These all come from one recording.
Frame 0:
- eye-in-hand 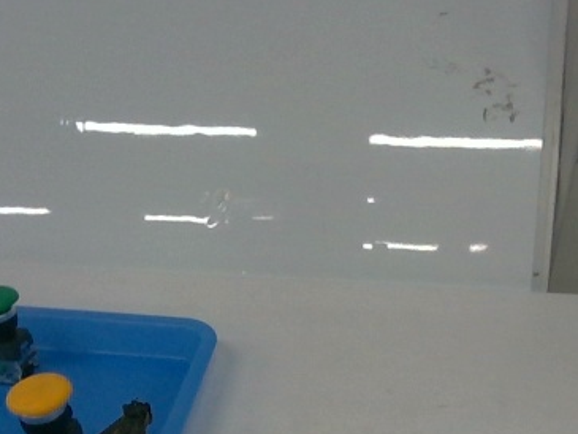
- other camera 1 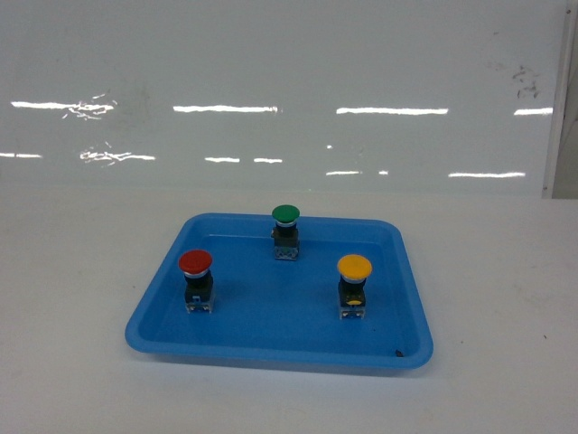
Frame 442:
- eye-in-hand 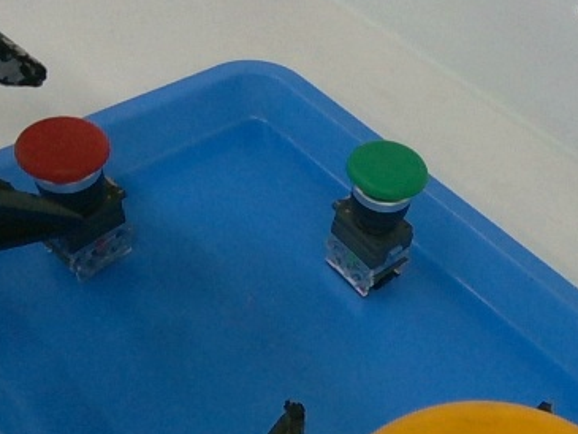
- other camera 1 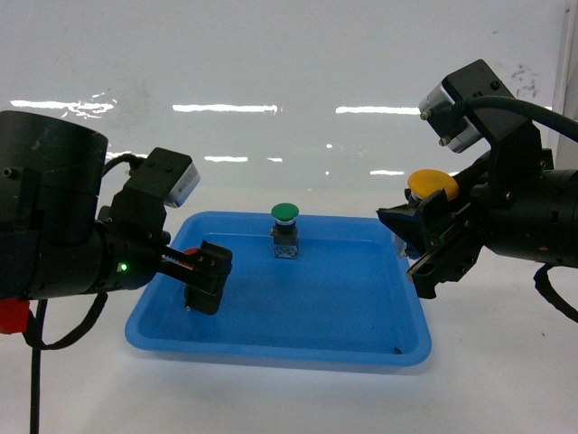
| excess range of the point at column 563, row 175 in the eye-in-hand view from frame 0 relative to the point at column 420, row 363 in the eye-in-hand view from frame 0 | 127 millimetres |
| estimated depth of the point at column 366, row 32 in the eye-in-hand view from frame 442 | 536 millimetres |
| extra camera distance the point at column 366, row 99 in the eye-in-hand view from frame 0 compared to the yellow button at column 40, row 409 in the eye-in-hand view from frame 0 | 315 millimetres |
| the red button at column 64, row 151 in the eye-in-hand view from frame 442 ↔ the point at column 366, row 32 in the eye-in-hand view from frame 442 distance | 324 millimetres |
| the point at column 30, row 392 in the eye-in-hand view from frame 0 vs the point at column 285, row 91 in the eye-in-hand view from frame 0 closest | the point at column 30, row 392 in the eye-in-hand view from frame 0 |
